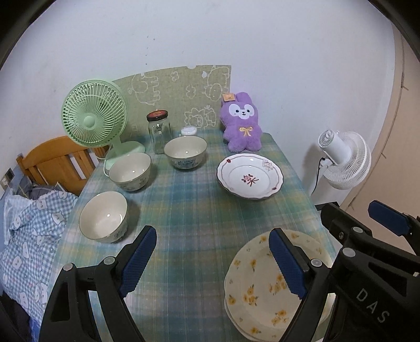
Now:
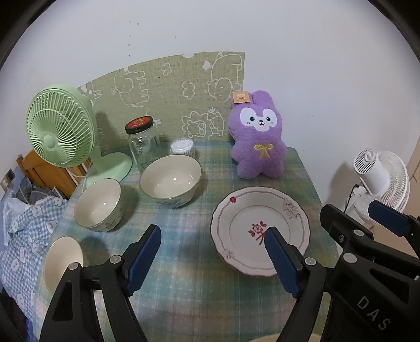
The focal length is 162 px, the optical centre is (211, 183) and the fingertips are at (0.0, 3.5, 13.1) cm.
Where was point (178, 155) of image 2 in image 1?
[188, 136]
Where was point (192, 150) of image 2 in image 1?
[196, 133]
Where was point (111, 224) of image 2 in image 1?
[143, 181]
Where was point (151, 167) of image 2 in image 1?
[169, 143]
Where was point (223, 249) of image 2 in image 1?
[227, 186]
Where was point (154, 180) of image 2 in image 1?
[172, 152]
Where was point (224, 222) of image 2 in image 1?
[225, 173]
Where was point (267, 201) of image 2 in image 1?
[251, 162]
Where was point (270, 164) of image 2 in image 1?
[251, 141]
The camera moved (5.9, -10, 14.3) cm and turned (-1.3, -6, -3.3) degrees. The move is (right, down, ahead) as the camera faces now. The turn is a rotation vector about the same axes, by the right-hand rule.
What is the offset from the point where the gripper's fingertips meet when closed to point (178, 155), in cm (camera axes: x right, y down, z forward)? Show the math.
In image 1: (188, 136)
Lens distortion: small
Corrected for the turn = (188, 136) rotated by (1.3, 6, 3.3) degrees = (208, 132)
Shift in x = 208 - 178 = 30 px
Pixels from centre = 208 - 211 = -3 px
Depth = (focal length * move right - pixels from centre * move ahead) / shift = (162 * 5.9 - (-3) * 14.3) / 30 = (955.8 - (-42.9)) / 30 = 998.7 / 30 = 33.3 cm
Right of the camera ~ -7.2 cm
Down from the camera ~ -5.9 cm
Offset = (right, down, depth) - fingertips = (-7.2, -5.9, 33.3) - (0.0, 3.5, 13.1) = (-7.2, -9.4, 20.2) cm
Between the fingers? no
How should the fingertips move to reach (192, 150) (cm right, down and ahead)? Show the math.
In image 1: (196, 133)
Lens distortion: small
Corrected for the turn = (196, 133) rotated by (1.3, 6, 3.3) degrees = (216, 129)
Shift in x = 216 - 192 = 24 px
Pixels from centre = 216 - 211 = 5 px
Depth = (focal length * move right - pixels from centre * move ahead) / shift = (162 * 5.9 - 5 * 14.3) / 24 = (955.8 - 71.5) / 24 = 884.3 / 24 = 36.8 cm
Right of the camera ~ -4.6 cm
Down from the camera ~ -7.7 cm
Offset = (right, down, depth) - fingertips = (-4.6, -7.7, 36.8) - (0.0, 3.5, 13.1) = (-4.6, -11.2, 23.7) cm
Between the fingers? no
